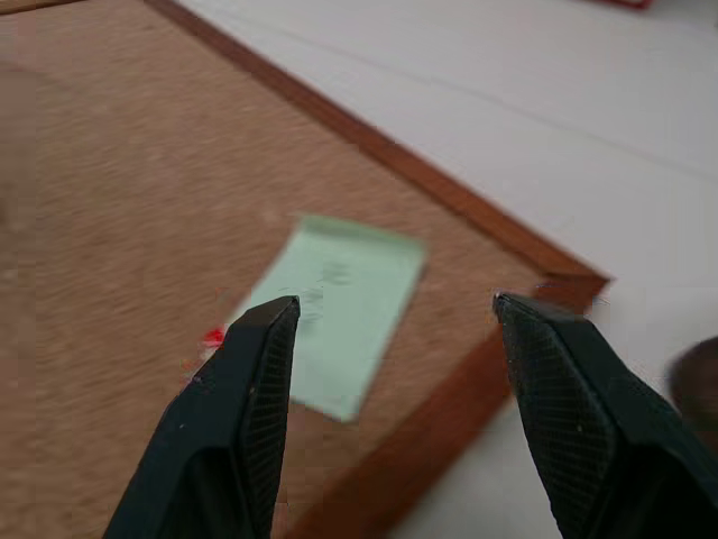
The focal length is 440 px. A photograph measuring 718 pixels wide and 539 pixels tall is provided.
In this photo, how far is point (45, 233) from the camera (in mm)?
170

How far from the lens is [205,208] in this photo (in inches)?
7.34

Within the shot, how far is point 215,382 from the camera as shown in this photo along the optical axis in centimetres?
6.7

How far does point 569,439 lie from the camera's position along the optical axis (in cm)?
6.9

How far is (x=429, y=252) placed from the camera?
0.591 ft

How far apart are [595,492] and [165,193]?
0.18 m

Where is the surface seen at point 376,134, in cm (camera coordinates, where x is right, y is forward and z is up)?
(1.2, 23.2, 7.2)

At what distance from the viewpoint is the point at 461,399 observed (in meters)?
0.14

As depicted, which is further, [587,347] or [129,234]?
[129,234]

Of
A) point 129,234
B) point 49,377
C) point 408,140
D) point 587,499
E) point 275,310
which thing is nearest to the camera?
point 587,499

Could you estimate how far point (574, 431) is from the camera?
67 millimetres

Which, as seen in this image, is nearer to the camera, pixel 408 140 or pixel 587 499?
pixel 587 499

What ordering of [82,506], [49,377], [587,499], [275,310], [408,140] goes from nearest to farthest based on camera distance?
[587,499]
[275,310]
[82,506]
[49,377]
[408,140]

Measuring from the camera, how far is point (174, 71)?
10.30 inches

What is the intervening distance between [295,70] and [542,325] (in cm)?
26.4

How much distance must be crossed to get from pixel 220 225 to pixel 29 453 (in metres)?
0.10

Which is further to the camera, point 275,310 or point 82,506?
point 82,506

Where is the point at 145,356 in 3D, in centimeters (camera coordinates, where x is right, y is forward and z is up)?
(-6.6, 14.0, -2.7)

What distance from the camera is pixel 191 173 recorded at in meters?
0.20

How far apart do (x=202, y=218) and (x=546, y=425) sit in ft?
0.49

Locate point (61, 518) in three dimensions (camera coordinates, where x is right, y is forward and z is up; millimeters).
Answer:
(-73, 110, -62)

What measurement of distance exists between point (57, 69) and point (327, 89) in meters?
0.16

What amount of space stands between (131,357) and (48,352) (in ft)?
0.09
